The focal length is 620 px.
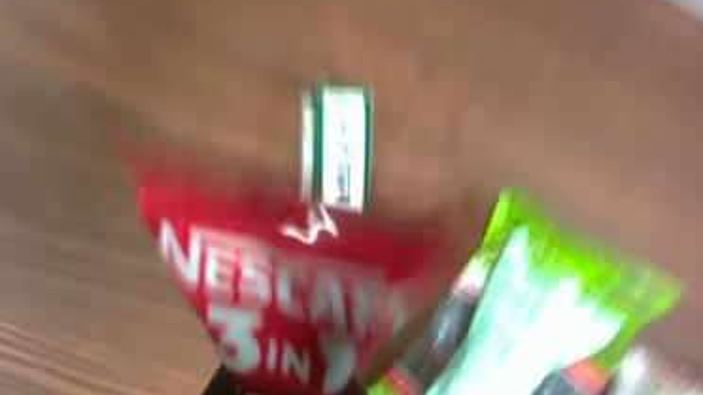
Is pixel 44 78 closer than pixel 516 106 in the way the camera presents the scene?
Yes

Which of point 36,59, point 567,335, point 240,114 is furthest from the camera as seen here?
point 567,335

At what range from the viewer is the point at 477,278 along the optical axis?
0.376m

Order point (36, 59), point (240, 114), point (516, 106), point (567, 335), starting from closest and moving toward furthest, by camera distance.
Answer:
point (36, 59) → point (240, 114) → point (567, 335) → point (516, 106)

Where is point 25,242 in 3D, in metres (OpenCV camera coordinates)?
(-0.167, 0.024, 0.301)

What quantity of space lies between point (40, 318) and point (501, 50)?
12.24 inches

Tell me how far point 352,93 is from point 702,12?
0.268m

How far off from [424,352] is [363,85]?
165 millimetres

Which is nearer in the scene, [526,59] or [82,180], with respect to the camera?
[82,180]

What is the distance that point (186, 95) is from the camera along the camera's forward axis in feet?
1.062

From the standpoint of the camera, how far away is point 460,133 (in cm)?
38.6

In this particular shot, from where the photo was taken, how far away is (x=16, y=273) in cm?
30.0

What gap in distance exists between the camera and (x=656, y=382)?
43.0 cm

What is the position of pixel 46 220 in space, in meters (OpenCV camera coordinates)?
(-0.158, 0.012, 0.303)

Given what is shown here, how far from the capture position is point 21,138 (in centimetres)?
29.6

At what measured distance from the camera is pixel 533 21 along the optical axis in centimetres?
39.9

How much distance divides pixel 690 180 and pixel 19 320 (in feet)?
1.452

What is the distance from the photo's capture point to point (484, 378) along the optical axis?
0.338 meters

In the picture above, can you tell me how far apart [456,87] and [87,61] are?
0.708ft

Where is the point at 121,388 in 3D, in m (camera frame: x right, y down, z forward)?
(-0.124, 0.103, 0.325)

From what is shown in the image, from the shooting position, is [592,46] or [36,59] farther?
[592,46]

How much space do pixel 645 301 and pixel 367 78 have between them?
23.2cm

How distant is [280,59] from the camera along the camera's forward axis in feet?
1.119
